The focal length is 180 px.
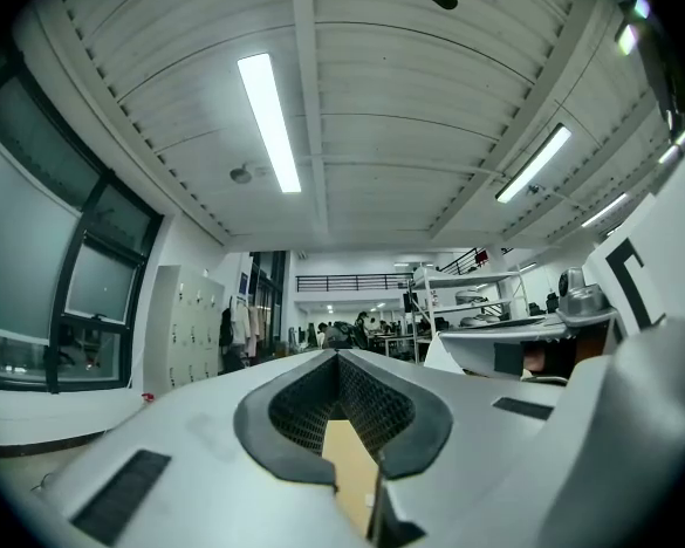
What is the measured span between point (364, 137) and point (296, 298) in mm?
4370

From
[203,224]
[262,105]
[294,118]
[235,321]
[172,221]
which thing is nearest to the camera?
[262,105]

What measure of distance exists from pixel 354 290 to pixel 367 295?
0.394 metres

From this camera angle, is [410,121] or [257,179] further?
[257,179]

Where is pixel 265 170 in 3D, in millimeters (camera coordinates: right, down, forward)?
(-838, -1126, 1653)

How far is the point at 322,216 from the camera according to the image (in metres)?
2.278

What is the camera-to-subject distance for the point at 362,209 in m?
2.408

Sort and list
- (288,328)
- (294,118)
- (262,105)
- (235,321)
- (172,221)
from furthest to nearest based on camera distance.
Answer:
(288,328), (235,321), (172,221), (294,118), (262,105)

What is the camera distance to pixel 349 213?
8.219ft

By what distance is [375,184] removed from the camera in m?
1.950

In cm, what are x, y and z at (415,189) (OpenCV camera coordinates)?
(92.7, -106.7, 202.4)

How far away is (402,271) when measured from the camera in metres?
5.297

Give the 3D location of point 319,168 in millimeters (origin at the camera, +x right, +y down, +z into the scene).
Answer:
(-215, -993, 1492)

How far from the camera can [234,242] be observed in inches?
113.03

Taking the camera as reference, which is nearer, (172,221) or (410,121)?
(410,121)

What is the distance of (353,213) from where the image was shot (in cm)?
249.3

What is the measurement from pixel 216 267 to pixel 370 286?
3.920m

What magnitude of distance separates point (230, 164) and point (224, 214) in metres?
1.029

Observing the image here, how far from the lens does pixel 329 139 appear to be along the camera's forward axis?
138.1 cm

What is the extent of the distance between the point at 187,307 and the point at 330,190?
6.998 ft

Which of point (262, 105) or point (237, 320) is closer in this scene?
point (262, 105)

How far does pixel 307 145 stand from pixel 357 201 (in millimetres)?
1023

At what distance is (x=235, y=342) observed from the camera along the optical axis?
2.603m
